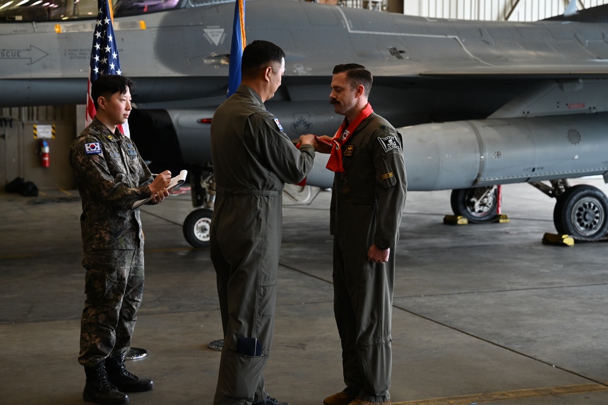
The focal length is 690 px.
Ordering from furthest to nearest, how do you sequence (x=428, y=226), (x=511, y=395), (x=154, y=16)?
(x=428, y=226) > (x=154, y=16) > (x=511, y=395)

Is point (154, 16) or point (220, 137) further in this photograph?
point (154, 16)

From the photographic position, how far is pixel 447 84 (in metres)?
9.15

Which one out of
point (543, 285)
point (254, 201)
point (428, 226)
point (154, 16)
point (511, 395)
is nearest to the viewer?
point (254, 201)

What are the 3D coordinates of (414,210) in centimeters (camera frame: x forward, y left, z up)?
(1303, -210, -15)

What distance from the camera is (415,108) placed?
9328mm

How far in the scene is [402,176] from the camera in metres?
3.39

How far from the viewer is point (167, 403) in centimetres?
359

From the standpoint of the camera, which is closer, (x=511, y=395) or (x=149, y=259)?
(x=511, y=395)

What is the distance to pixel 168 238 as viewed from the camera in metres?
9.59

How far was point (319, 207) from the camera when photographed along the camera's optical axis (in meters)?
13.5

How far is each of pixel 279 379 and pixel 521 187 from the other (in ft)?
49.0

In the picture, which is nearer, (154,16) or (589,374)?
(589,374)

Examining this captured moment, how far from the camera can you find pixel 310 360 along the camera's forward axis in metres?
4.30

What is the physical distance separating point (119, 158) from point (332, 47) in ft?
17.4

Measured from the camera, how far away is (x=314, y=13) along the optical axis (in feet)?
28.5

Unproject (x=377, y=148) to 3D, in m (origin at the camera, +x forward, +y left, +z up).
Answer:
(3.42, -0.37, 0.27)

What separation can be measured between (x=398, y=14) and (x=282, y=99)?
2286 mm

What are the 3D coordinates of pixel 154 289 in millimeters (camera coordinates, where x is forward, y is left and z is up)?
(6336, 1382, -803)

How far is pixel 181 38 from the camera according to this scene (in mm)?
7867

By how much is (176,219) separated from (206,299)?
5.95 m

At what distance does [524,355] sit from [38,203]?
1188 centimetres

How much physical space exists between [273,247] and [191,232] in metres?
5.41
